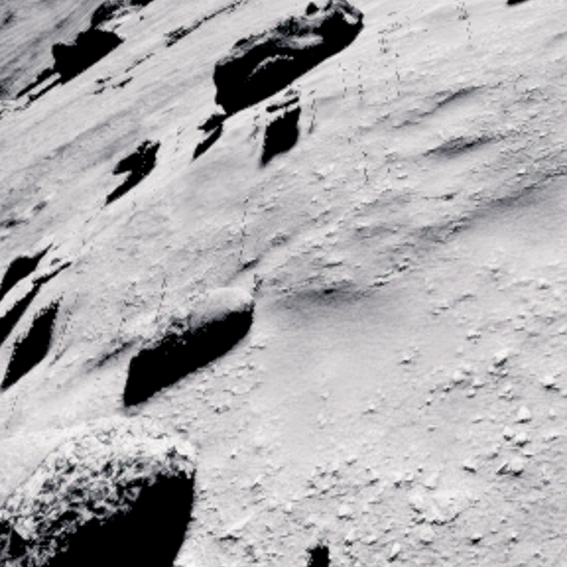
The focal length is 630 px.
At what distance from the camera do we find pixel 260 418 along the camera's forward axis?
460 cm

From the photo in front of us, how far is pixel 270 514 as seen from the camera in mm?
4020

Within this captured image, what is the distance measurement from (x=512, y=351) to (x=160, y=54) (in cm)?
3053

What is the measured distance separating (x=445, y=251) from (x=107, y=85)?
30.4m

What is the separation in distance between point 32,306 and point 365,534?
6790mm

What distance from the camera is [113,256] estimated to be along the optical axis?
8.60 meters

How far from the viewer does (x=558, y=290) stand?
395 centimetres

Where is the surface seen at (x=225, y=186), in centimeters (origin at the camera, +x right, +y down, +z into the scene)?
(-70, -125, 793)

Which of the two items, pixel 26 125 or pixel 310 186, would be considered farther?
pixel 26 125

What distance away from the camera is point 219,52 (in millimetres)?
21663

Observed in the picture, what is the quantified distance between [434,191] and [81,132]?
21915 mm

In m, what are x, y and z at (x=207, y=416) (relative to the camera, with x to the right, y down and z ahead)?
(-0.50, 0.88, 4.91)

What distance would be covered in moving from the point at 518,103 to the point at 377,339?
2942 millimetres

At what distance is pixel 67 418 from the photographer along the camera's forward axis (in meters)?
5.87

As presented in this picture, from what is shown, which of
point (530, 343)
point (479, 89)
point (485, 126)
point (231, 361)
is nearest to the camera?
point (530, 343)

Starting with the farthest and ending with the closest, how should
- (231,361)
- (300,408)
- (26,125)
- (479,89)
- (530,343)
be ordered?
(26,125) → (479,89) → (231,361) → (300,408) → (530,343)

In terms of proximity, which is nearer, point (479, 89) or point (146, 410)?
point (146, 410)

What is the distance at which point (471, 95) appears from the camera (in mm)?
6320

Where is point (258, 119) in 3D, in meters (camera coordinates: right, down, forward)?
(-0.35, -2.38, 8.90)

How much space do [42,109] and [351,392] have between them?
3938 centimetres

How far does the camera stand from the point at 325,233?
577 centimetres

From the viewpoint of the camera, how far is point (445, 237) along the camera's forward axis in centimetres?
488

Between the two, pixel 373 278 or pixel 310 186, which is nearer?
pixel 373 278
